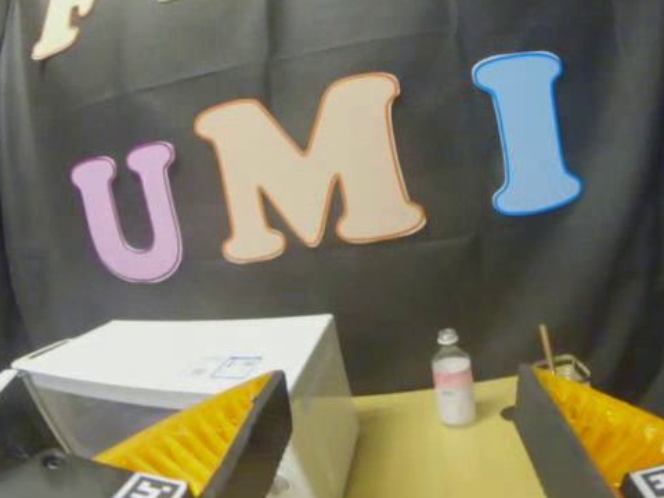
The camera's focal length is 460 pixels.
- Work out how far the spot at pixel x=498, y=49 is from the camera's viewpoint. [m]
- About 0.621 m from the camera.
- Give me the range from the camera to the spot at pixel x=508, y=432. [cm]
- About 58.4 cm from the camera.
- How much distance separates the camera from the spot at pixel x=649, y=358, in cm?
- The spot at pixel x=649, y=358 sits about 69.7 cm away.
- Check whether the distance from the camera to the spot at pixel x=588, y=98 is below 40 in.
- yep
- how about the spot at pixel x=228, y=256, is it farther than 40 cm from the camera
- yep
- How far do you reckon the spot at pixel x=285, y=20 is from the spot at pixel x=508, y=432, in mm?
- Around 872 mm.
